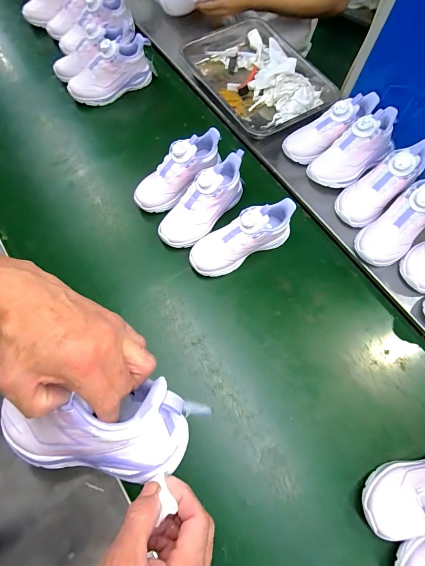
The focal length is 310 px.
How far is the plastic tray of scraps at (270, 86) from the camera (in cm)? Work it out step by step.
Opposite edges: (208, 34), (302, 121)
Physical size across the line of sight ~ 31.0 cm
Size in the image = sqrt((302 - 208)**2 + (121 - 34)**2) = 128 px
Depth = focal length * physical size / size in the image = 310 * 31.0 / 128 = 75.1 cm
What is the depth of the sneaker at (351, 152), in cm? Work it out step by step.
Opposite edges: (318, 184), (397, 109)
Physical size across the line of sight ~ 22.3 cm
Size in the image = sqrt((397 - 318)**2 + (184 - 109)**2) = 109 px
Depth = focal length * physical size / size in the image = 310 * 22.3 / 109 = 63.4 cm
